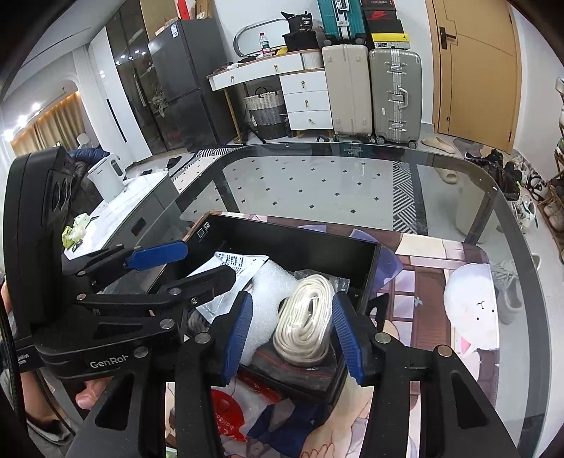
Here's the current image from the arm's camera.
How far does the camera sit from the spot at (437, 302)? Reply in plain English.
The range from the camera to the spot at (437, 302) is 0.180 m.

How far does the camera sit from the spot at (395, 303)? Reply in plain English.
The range from the camera to the spot at (395, 303) is 0.192 m.

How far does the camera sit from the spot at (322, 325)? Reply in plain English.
The range from the camera to the spot at (322, 325) is 0.165 m.

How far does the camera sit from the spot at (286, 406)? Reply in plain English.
The range from the camera to the spot at (286, 406) is 0.146 m.

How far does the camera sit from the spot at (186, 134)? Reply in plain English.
The range from the camera to the spot at (186, 134) is 1.852 m.

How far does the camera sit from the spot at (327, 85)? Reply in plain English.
The range from the camera to the spot at (327, 85) is 1.185 m.

